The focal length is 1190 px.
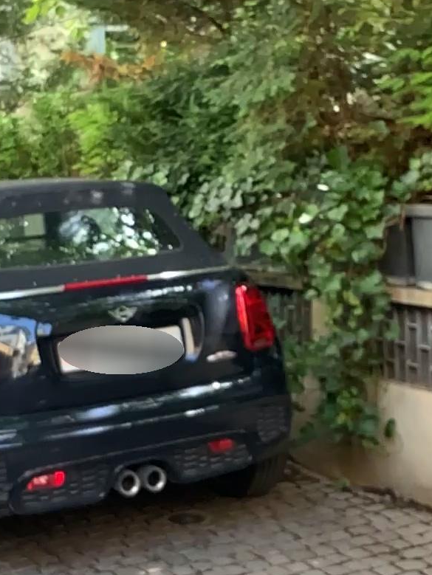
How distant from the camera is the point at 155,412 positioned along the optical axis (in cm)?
460

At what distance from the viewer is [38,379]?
13.9 feet

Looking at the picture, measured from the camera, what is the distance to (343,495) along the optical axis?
5080 mm

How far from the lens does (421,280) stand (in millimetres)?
4836

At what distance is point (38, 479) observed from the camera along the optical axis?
4321mm
